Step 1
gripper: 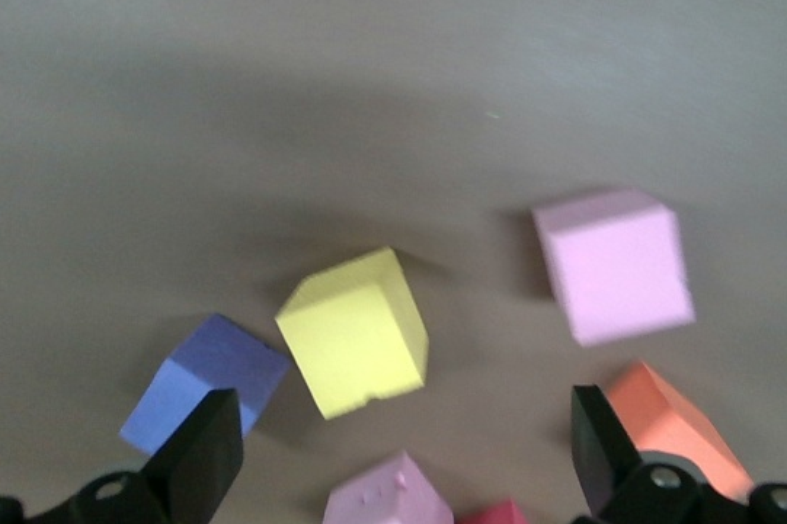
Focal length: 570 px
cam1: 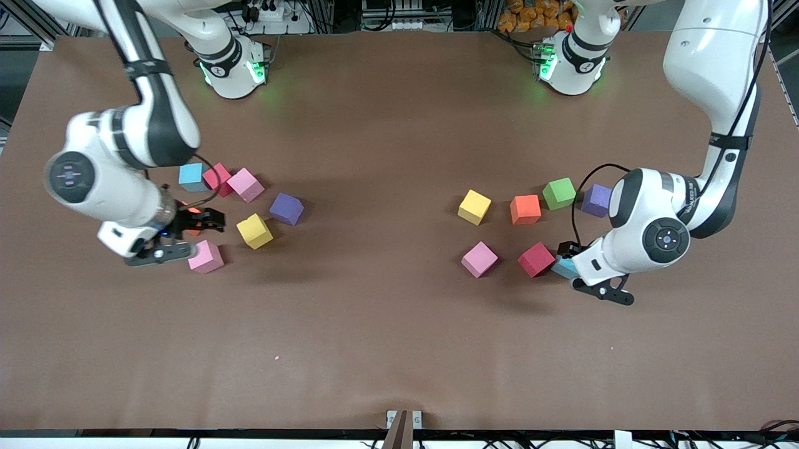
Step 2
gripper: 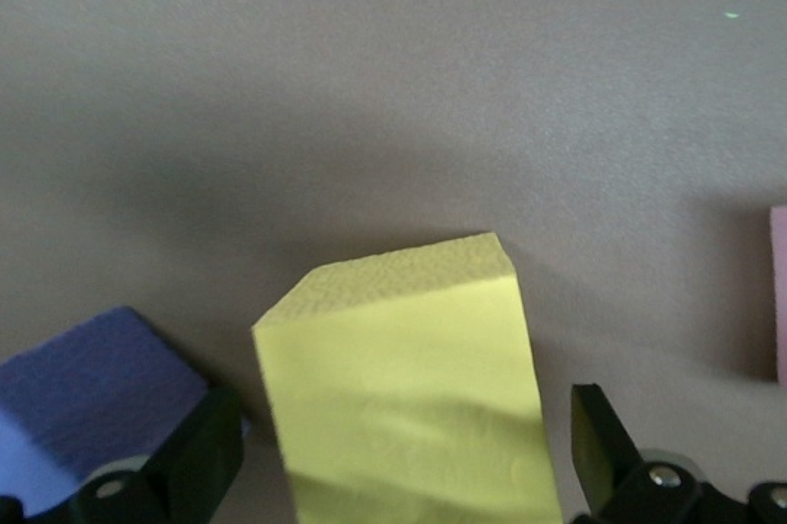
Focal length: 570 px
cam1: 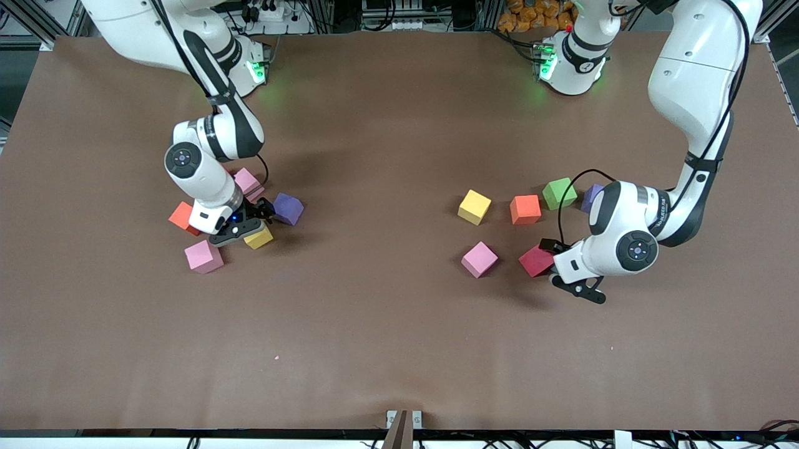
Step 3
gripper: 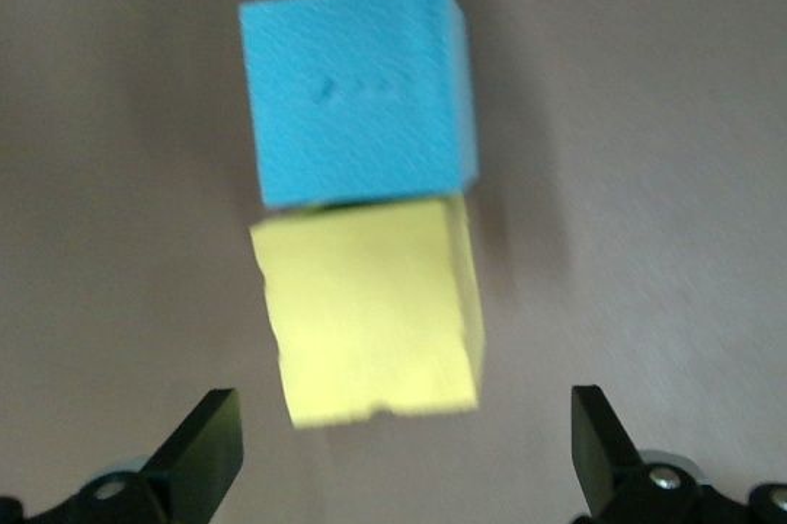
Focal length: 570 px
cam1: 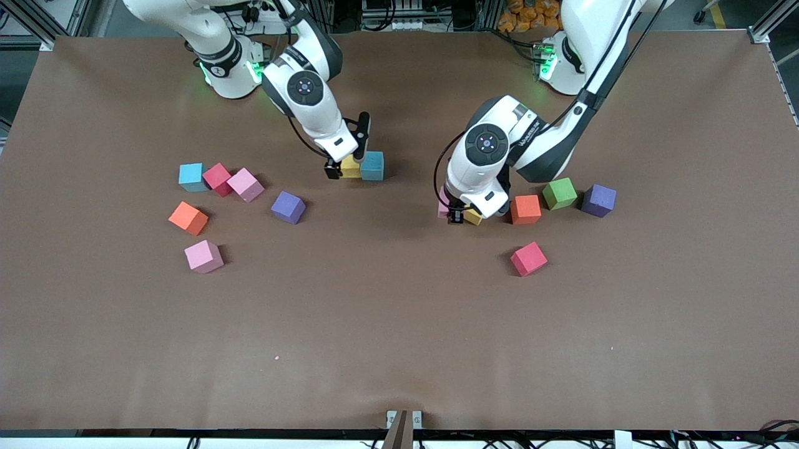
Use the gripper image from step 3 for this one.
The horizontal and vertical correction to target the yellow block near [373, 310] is 1.0 cm left and 2.4 cm up.
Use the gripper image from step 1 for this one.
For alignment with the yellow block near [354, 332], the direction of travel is left.
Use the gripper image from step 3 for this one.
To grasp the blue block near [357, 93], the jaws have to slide left.
